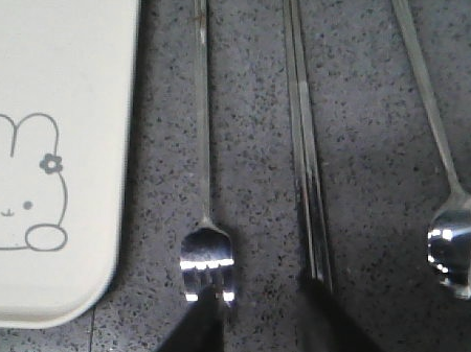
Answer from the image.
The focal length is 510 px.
Query: How far do I need to slide sideways to line up with the chopsticks at (304, 150) (millimeters)? A rough figure will do. Number only. Positive means right.
Result: 22
Query: How far do I need to slide sideways to line up with the tray at (24, 97) (millimeters)? A rough figure will do. Number only. Count right as positive.
Result: -124
Query: How far do I need to slide sideways to line up with the fork at (204, 192) (millimeters)? A rough figure will do. Number only. Count right as positive.
Result: -28
Query: How far do I need to slide sideways to line up with the spoon at (466, 239) (millimeters)? A rough figure will do. Number only. Positive means right.
Result: 95
Query: Tell me the along-axis distance from the gripper's tips to the chopsticks at (304, 150). (Unit: millimeters) A rough figure will do. Number only.
Result: 146
Query: Distance from the jaw tips to the fork at (204, 192) along the approach axis (millimeters)? A rough figure will do. Number only.
Result: 139
Query: Per the end effector's camera, does it need to go up or down to point at the tray at (24, 97)?
Result: up
